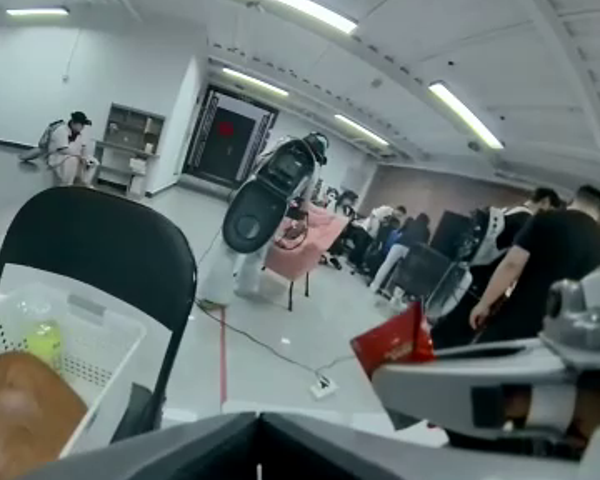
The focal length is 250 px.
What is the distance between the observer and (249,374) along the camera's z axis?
3.743 ft

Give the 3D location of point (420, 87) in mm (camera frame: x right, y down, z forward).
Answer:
(1559, -1957, 2990)

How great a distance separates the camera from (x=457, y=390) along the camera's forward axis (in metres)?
0.098

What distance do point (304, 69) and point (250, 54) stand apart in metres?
0.956

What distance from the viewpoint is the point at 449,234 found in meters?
3.923

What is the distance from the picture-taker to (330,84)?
4283mm

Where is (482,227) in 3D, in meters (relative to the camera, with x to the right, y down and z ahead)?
(2.672, -0.266, 3.435)

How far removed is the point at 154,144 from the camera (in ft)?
10.953

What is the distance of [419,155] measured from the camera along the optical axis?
551.9 centimetres

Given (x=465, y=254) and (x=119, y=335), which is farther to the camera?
(x=465, y=254)

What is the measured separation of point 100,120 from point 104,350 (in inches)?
165.01

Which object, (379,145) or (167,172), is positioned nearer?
(167,172)

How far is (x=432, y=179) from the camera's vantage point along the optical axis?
17.103 ft

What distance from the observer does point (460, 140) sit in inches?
159.44

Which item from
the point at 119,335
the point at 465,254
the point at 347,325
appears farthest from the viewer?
the point at 465,254

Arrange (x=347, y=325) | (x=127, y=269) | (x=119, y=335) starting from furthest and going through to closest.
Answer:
(x=347, y=325), (x=127, y=269), (x=119, y=335)

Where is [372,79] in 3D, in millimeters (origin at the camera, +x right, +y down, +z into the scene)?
(1119, -2399, 3565)

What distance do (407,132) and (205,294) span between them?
503.2 centimetres

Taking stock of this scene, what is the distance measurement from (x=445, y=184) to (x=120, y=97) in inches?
228.28

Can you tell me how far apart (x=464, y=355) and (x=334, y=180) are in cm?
630.6

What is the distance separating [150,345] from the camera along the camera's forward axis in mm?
1008

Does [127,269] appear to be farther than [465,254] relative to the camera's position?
No

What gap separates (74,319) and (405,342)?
505 millimetres
